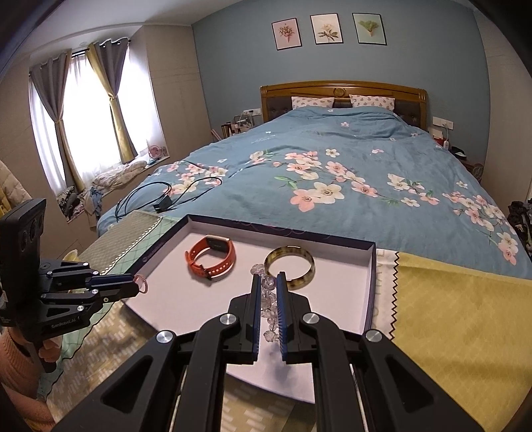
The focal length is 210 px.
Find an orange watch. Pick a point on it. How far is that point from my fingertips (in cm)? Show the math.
Where the fingertips would meet: at (268, 286), depth: about 12.9 cm
Orange watch: at (209, 242), depth: about 28.7 cm
Ahead = object depth - fingertip depth = 28.7 - 12.9 = 15.8 cm
Right of the fingertips: about -8.4 cm
Down from the fingertips: about -1.9 cm
Distance = sqrt(ahead^2 + right^2 + down^2) = sqrt(15.8^2 + (-8.4)^2 + (-1.9)^2) = 18.0 cm
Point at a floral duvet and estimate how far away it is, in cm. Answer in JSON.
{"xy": [355, 173], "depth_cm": 66.7}
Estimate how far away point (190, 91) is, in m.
2.158
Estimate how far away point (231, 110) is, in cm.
237.4
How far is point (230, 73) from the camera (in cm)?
202.2
